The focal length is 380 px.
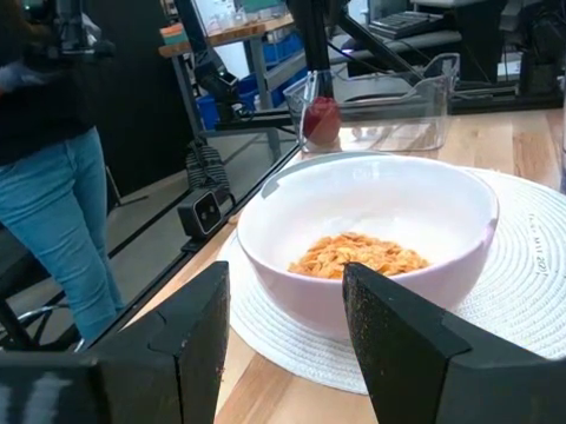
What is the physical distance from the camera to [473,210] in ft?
0.942

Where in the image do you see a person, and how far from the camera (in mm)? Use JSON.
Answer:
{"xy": [48, 131], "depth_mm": 928}

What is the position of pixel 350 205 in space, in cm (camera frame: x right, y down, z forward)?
(6.3, -0.6, 36.5)

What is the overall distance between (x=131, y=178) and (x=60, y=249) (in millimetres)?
2230

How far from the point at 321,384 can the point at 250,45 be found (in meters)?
2.818

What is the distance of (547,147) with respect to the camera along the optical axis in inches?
20.69

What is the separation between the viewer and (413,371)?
7.3 cm

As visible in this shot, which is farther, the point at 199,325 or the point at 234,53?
the point at 234,53

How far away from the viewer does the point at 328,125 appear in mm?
672

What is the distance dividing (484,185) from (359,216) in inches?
4.53

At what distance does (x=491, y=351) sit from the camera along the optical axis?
2.47 inches

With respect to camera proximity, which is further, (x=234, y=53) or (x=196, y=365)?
(x=234, y=53)

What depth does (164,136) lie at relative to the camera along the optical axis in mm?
3165

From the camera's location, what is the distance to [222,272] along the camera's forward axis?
9.5 centimetres

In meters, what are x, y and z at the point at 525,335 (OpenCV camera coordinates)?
(0.166, 0.085, 0.274)

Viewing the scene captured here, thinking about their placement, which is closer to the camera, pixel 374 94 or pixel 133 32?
pixel 374 94

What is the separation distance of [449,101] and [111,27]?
8.945 ft

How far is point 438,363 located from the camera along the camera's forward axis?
0.065 meters
